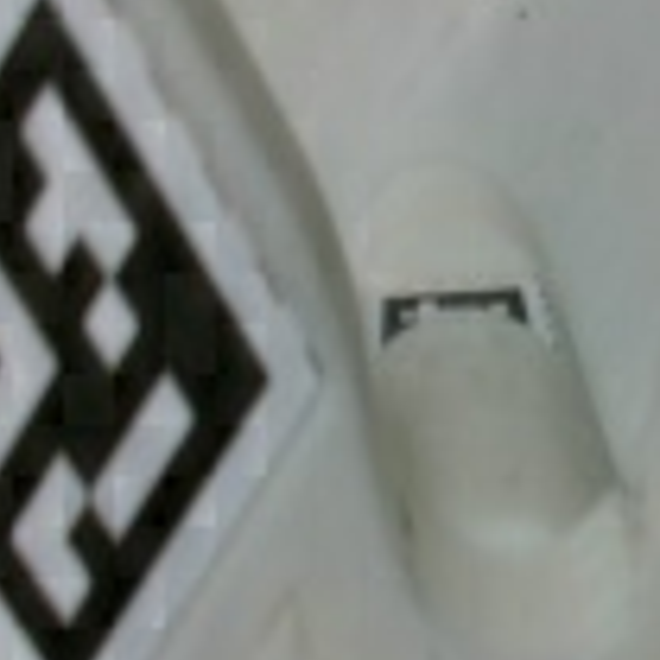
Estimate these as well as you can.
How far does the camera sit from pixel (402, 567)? around 7.2 cm
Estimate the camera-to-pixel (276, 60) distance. around 17.3 cm
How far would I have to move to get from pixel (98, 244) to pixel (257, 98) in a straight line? around 1.2 cm
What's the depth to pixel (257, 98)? around 7.2 cm
